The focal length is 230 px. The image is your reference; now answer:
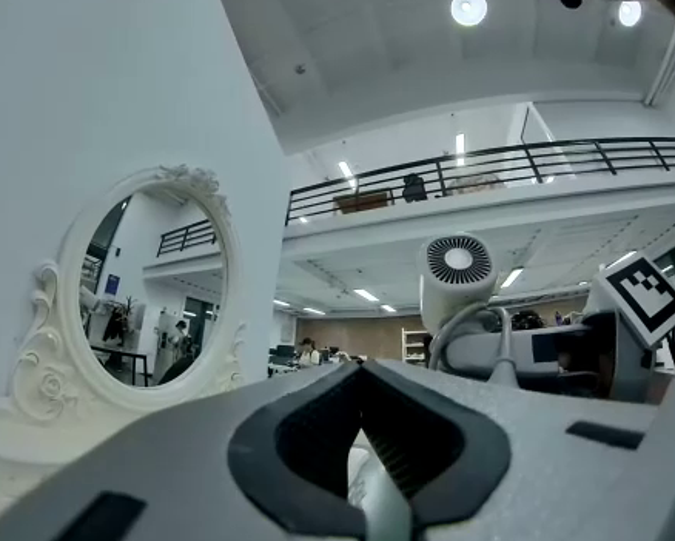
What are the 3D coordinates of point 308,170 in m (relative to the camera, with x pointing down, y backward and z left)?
(-2.408, -5.290, 0.714)

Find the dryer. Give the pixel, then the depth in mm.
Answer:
(453, 281), 171 mm

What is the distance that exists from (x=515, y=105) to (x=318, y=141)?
402.6cm

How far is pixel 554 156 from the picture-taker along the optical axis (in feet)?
7.738

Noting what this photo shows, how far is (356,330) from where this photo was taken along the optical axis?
685.2 cm

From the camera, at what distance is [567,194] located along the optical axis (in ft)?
6.550

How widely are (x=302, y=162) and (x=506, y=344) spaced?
567.6cm

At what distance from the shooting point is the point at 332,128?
4.084 metres

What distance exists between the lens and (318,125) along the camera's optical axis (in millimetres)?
4178

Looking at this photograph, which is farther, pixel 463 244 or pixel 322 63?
pixel 322 63

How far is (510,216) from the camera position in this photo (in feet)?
7.575

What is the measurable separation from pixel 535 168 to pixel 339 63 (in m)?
3.736

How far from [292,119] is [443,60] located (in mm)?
3250

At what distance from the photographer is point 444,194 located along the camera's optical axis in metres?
2.936

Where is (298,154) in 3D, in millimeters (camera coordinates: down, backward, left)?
(-2612, -4884, 926)

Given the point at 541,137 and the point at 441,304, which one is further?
the point at 541,137

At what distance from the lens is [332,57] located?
125.25 inches

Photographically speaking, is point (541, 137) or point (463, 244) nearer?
point (463, 244)
